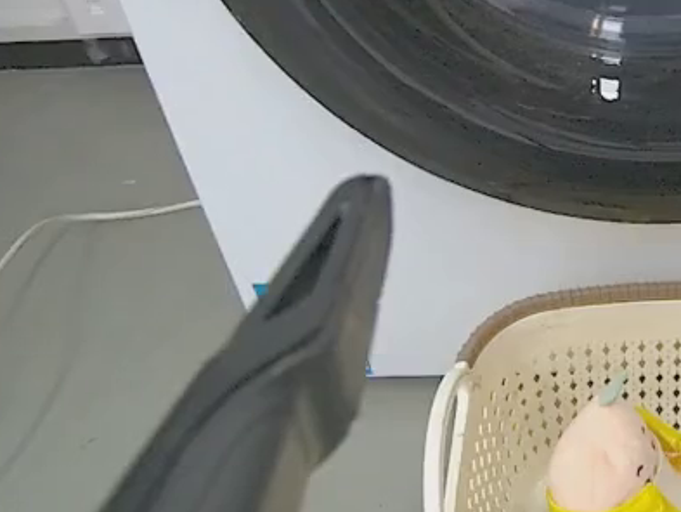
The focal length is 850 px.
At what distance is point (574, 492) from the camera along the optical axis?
477 millimetres

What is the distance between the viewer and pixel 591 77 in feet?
1.47

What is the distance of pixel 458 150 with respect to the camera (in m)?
0.48

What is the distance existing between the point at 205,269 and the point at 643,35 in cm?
55.7

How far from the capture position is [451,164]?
485 mm

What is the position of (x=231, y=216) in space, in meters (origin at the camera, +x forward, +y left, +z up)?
(0.611, 0.071, 0.028)

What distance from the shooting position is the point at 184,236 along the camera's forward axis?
0.95 m

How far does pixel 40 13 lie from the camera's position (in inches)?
48.59

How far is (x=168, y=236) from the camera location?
0.96 meters

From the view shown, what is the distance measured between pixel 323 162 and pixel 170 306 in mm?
374

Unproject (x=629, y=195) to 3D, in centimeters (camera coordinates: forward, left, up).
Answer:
(46.5, -16.1, 3.2)

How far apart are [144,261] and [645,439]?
1.962 feet

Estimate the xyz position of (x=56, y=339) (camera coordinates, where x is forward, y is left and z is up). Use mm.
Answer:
(893, 253, -73)

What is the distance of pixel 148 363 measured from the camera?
2.756ft

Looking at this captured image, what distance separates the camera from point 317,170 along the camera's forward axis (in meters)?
0.56

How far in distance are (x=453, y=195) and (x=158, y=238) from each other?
487 millimetres
